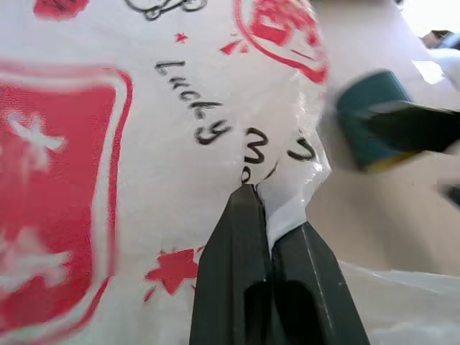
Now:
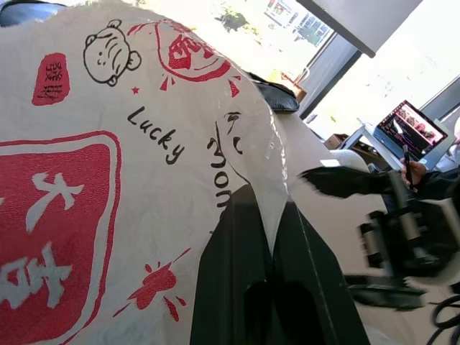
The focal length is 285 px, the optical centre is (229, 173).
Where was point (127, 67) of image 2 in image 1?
moved
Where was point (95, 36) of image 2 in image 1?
out of view
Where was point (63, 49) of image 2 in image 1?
out of view
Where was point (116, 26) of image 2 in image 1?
out of view
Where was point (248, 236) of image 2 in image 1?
on the gripper
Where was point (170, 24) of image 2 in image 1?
out of view
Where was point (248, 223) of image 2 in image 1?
on the gripper
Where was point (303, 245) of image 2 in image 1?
on the gripper
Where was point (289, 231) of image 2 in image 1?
on the gripper
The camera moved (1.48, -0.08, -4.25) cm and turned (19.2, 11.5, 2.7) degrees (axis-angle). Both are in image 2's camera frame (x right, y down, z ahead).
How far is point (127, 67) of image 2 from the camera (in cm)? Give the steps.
In image 1: it moved, so can't triangulate
Depth by eye ≈ 14.7 cm
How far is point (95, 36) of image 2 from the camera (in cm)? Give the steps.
In image 1: out of view, so can't triangulate
Depth by eye ≈ 15.5 cm
